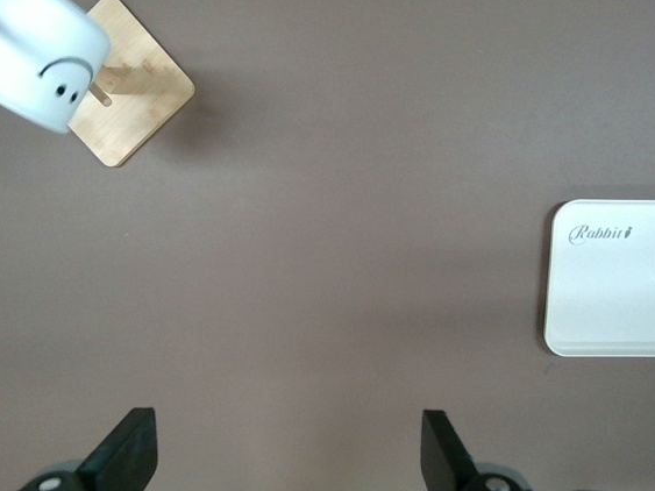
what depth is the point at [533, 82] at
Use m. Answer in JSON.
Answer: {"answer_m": 0.611}
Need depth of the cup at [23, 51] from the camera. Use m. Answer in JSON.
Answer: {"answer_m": 0.317}
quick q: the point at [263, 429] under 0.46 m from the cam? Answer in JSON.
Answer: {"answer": false}
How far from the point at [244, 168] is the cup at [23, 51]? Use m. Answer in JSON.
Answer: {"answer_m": 0.313}
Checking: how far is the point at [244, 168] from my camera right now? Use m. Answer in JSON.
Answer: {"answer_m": 0.611}
